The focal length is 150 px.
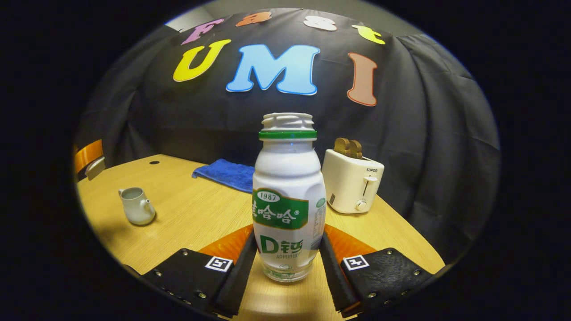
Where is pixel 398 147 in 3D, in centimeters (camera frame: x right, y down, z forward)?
(48.8, -8.1, 48.1)

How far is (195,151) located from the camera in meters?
0.56

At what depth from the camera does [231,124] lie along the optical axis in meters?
0.51

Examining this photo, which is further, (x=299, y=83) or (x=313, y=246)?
(x=299, y=83)

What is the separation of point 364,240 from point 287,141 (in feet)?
0.97

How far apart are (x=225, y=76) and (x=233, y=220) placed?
0.60 m

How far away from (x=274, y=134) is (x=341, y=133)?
1.607 feet

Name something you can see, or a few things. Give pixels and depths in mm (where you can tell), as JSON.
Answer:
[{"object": "bottle", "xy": [287, 196], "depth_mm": 81}, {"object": "desk", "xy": [196, 214], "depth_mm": 251}, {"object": "teapot", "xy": [136, 206]}]

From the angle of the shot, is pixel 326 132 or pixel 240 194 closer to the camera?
pixel 240 194

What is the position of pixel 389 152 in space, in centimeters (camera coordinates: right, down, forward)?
(45.1, -5.9, 50.6)

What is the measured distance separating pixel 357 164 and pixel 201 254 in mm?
329

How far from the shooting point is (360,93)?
1.512 feet

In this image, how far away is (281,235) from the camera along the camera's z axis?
8.7 centimetres

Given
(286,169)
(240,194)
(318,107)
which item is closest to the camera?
(286,169)

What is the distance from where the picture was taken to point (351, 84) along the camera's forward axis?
0.45 meters

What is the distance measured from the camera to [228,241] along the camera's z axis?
97mm

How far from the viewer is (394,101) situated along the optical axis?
45.4 centimetres

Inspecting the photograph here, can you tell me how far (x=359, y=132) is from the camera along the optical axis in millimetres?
506
